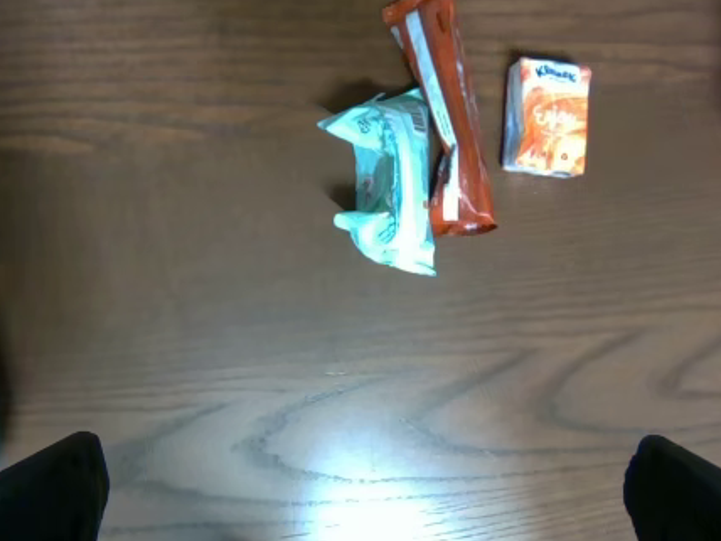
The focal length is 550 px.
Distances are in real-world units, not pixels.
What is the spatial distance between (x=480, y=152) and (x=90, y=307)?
280mm

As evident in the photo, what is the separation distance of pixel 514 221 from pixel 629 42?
15.8cm

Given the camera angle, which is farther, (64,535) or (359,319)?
(359,319)

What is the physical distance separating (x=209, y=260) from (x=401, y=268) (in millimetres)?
130

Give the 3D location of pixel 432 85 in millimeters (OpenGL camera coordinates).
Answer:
(47, 121, -358)

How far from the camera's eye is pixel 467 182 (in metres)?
0.36

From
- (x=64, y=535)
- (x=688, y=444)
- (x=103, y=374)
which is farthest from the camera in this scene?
(x=688, y=444)

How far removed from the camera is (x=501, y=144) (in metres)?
0.39

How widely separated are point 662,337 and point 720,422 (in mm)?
79

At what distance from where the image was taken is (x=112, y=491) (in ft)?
1.20

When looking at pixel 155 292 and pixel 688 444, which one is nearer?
pixel 155 292

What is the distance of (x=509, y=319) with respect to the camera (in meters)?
0.39

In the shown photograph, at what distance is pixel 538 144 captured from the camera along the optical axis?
362 mm

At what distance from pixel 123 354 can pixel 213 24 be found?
231 mm

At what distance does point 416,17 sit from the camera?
1.197 ft

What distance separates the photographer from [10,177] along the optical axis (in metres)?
0.36

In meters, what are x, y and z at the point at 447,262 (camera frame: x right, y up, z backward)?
(0.061, 0.006, -0.386)

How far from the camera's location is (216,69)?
371 mm

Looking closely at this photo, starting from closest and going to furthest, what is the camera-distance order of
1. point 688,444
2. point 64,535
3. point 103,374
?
1. point 64,535
2. point 103,374
3. point 688,444

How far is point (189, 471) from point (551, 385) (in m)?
0.26

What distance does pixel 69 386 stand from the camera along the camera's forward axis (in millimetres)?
363

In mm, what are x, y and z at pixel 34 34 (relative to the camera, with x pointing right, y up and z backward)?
(-215, 156, -360)

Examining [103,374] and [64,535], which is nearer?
[64,535]
